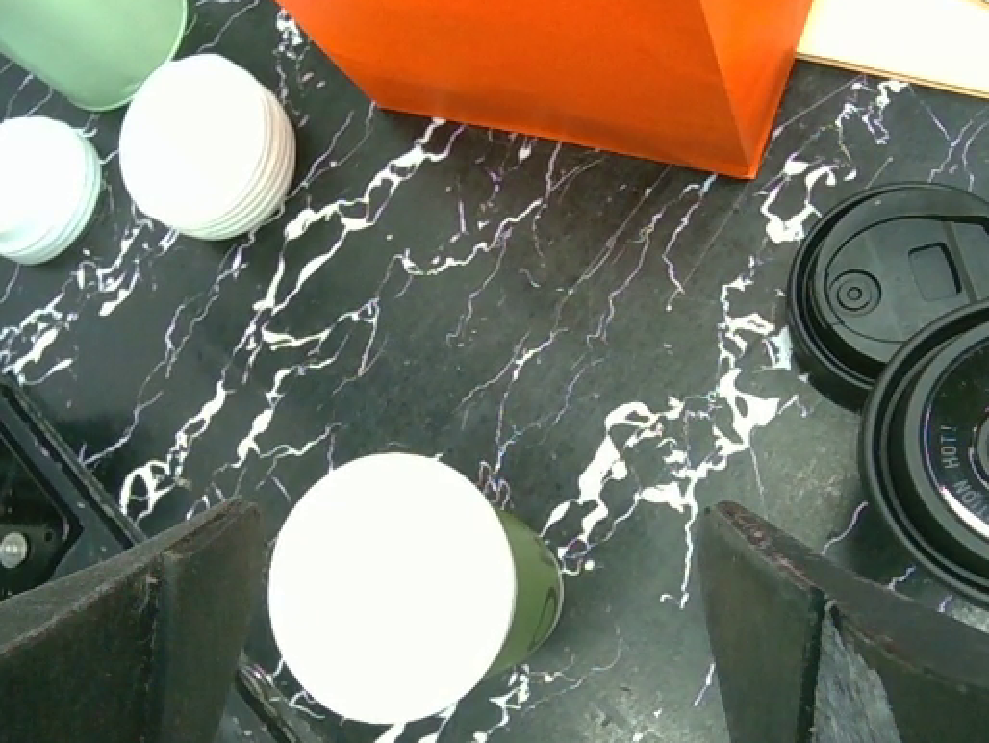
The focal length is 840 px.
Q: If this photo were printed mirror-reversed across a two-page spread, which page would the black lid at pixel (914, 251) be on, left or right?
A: Left
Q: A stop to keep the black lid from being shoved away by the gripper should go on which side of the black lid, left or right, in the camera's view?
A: Right
